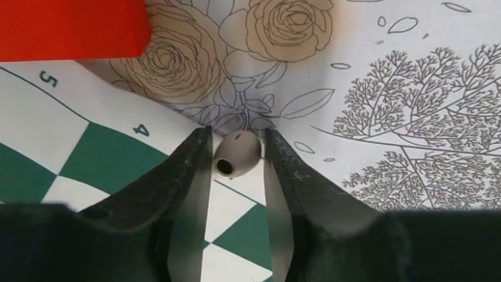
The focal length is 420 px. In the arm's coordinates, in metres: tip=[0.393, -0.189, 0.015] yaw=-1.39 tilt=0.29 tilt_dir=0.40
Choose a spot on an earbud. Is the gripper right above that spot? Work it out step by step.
Earbud: pixel (238, 152)
Where the gripper would land: (236, 136)
Offset right in the picture ≈ 0.001 m
Offset up in the picture ≈ 0.001 m
Picture right, in the arm's axes = (cos(yaw), sin(yaw)) = (cos(-1.39), sin(-1.39)) = (0.180, -0.984)
Picture up, in the arm's axes = (-sin(yaw), cos(yaw)) = (0.984, 0.180)
Move = offset right × picture right + offset up × picture up = 0.001 × (0.180, -0.984) + 0.001 × (0.984, 0.180) = (0.001, -0.001) m
New position = tip + move = (0.393, -0.189) + (0.001, -0.001) = (0.394, -0.190) m
Distance to move = √(0.001² + (-0.001)²) = 0.001 m
Lined up (within 0.02 m)? 0.001 < 0.02, so yes
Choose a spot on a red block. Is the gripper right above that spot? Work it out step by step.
Red block: pixel (60, 13)
Where the gripper would land: (236, 136)
Offset right in the picture ≈ -0.048 m
Offset up in the picture ≈ 0.051 m
Picture right, in the arm's axes = (cos(yaw), sin(yaw)) = (cos(-1.39), sin(-1.39)) = (0.180, -0.984)
Picture up, in the arm's axes = (-sin(yaw), cos(yaw)) = (0.984, 0.180)
Move = offset right × picture right + offset up × picture up = -0.048 × (0.180, -0.984) + 0.051 × (0.984, 0.180) = (0.042, 0.056) m
New position = tip + move = (0.393, -0.189) + (0.042, 0.056) = (0.435, -0.133) m
Distance to move = √(0.042² + 0.056²) = 0.070 m
Lined up (within 0.02 m)? 0.070 ≥ 0.02, so no
